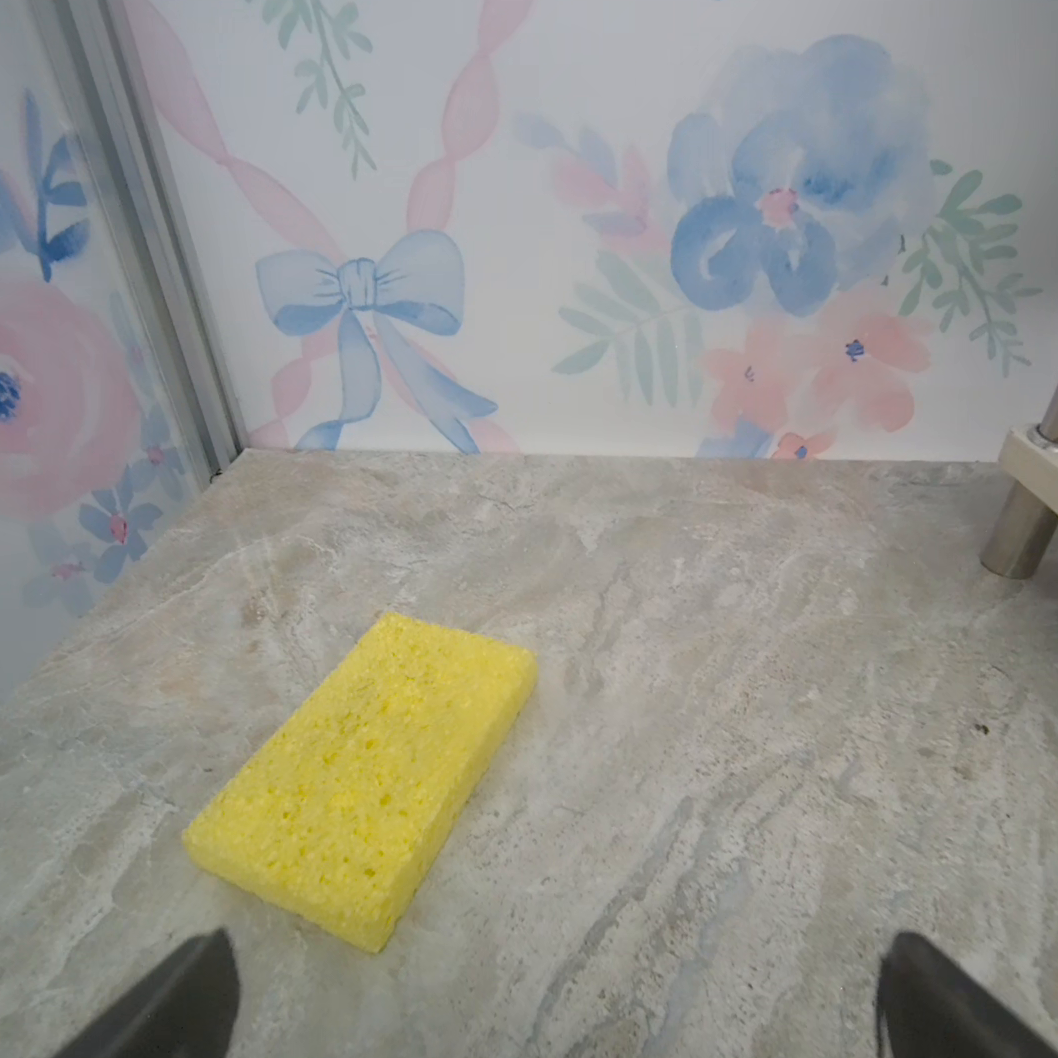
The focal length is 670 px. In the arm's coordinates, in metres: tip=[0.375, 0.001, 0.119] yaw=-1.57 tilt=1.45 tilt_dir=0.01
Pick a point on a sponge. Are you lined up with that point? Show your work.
Sponge: pixel (327, 825)
Spot straight below the gripper: below the picture
Gap right in the picture ≈ -0.077 m
Gap up in the picture ≈ 0.097 m
Picture right, in the arm's axes = (cos(yaw), sin(yaw)) = (cos(-1.57), sin(-1.57)) = (0.001, -1.000)
Picture up, in the arm's axes = (-sin(yaw), cos(yaw)) = (1.000, 0.001)
Move = gap right * picture right + gap up * picture up = -0.077 * (0.001, -1.000) + 0.097 * (1.000, 0.001) = (0.097, 0.077) m
New position = tip + move = (0.375, 0.001) + (0.097, 0.077) = (0.472, 0.078) m
Distance to move = sqrt(0.097^2 + 0.077^2) = 0.124 m
Lined up (within 0.02 m)? 0.124 >= 0.02, so no
